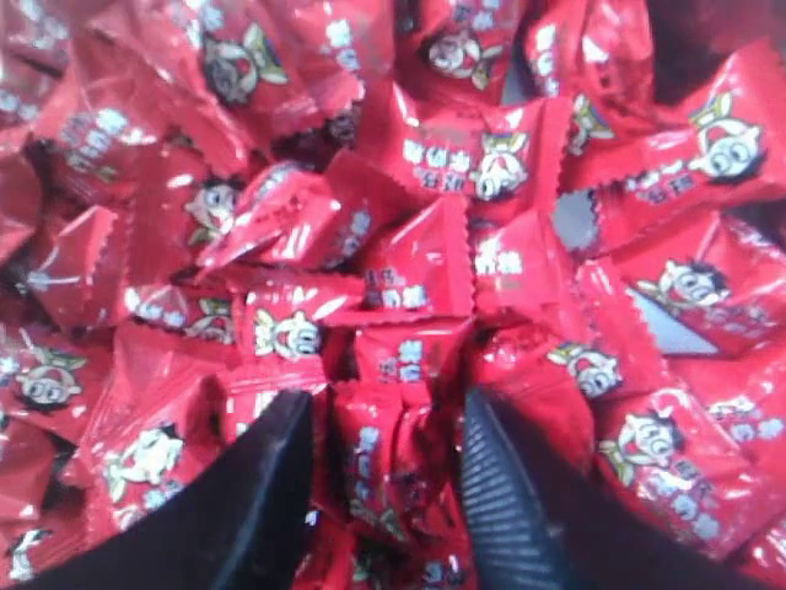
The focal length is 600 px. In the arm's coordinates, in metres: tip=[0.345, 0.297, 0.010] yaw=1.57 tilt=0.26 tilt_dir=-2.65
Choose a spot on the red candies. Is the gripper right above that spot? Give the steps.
Red candies: pixel (383, 454)
Spot straight below the gripper: (387, 429)
Offset right in the image ≈ 0.000 m
Offset up in the image ≈ -0.001 m
Image right, in the arm's axes = (cos(yaw), sin(yaw)) = (cos(1.57), sin(1.57)) = (0.001, 1.000)
Image up, in the arm's axes = (-sin(yaw), cos(yaw)) = (-1.000, 0.001)
Move = offset right × image right + offset up × image up = 0.000 × (0.001, 1.000) + (-0.001) × (-1.000, 0.001) = (0.001, 0.000) m
Target = tip + move = (0.345, 0.297) + (0.001, 0.000) = (0.346, 0.297) m
Length of the move = √(0.001² + 0.000²) = 0.001 m
Lined up (within 0.02 m)? 0.001 < 0.02, so yes
